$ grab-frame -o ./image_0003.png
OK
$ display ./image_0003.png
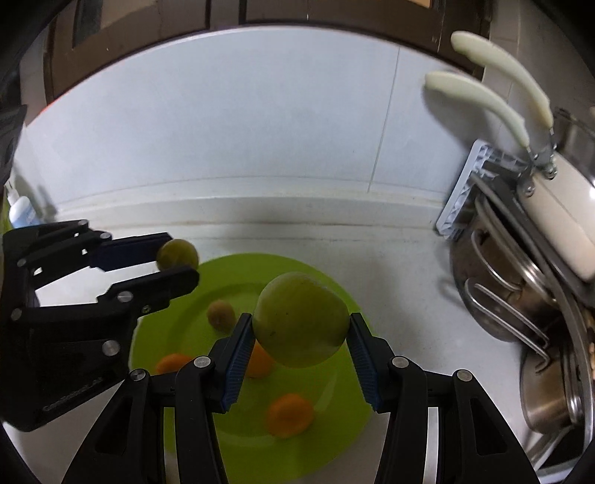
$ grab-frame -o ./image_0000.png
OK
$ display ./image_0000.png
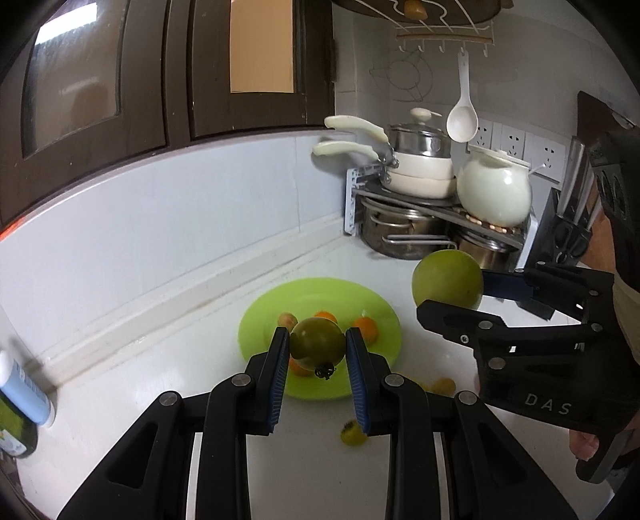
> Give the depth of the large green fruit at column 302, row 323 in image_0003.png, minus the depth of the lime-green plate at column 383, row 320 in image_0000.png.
-24.4 centimeters
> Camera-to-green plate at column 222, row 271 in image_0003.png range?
23.0 centimeters
